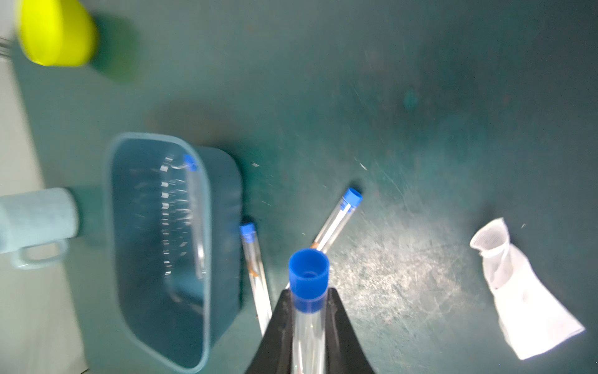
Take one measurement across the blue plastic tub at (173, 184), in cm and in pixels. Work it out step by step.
Real span ≈ 17.1 cm
Edge pixels: (111, 252), (240, 254)
Apparent span = √((240 − 111)² + (254 − 252)²) = 129 px
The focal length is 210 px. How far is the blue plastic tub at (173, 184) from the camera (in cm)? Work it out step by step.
Depth = focal length × real span / apparent span = 210 × 17.1 / 129 = 27.8 cm
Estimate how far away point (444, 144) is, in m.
0.18
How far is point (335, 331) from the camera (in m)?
0.07
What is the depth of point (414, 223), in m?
0.19
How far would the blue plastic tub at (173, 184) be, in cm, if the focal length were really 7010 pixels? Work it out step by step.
Depth = focal length × real span / apparent span = 7010 × 17.1 / 129 = 929.2 cm
